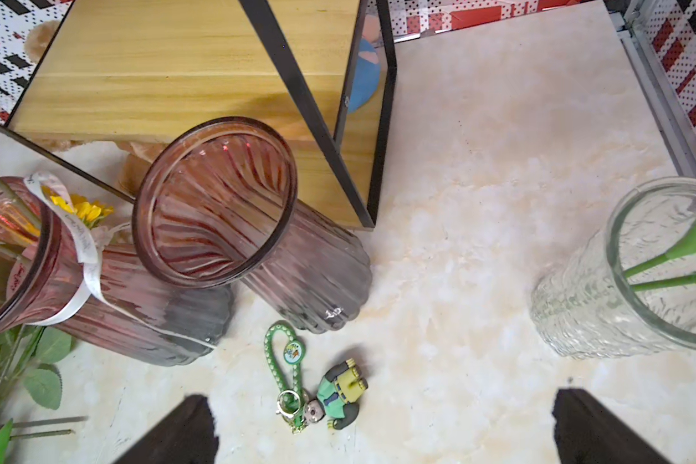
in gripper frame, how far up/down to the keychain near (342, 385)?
down by 7.9 inches
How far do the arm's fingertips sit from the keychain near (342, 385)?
10.6 inches
